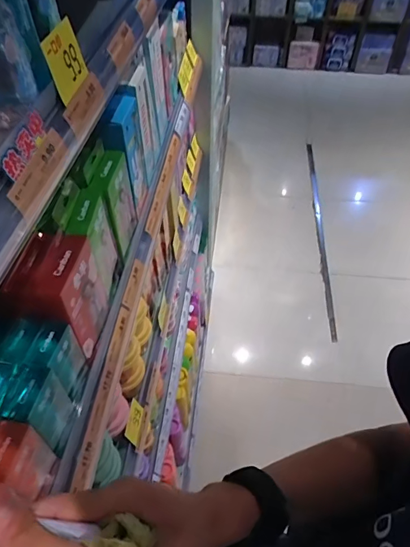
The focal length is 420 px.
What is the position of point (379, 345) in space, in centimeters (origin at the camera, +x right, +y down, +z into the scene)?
(87.5, 36.0, 208.5)

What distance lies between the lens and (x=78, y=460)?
0.453 metres

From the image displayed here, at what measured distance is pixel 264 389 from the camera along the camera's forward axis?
1.718 metres

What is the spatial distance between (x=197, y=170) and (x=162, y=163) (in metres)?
0.607

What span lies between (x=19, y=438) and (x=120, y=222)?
31.8 centimetres

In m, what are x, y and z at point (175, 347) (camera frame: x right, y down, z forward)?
(-0.089, 0.221, 1.247)

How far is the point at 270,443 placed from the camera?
5.628 ft

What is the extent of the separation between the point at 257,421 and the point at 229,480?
4.669 feet

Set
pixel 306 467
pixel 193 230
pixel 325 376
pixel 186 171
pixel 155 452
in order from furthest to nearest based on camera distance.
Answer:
pixel 325 376, pixel 193 230, pixel 186 171, pixel 155 452, pixel 306 467

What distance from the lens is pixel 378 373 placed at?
6.799 ft

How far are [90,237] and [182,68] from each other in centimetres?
77.0

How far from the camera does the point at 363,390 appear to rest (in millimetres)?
1670

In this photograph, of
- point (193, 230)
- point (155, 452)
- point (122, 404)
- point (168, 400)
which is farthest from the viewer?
point (193, 230)

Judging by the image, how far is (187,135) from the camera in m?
1.272

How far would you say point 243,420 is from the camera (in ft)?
5.647

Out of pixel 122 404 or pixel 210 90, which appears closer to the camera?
pixel 122 404

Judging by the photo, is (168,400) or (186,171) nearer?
(168,400)

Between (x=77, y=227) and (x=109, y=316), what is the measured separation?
0.141 meters

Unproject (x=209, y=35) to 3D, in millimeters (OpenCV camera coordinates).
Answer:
(12, -690, 1207)

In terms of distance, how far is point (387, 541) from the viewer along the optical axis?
32.1 centimetres

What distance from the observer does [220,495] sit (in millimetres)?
338

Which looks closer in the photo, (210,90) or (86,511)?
(86,511)

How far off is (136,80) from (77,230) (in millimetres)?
296
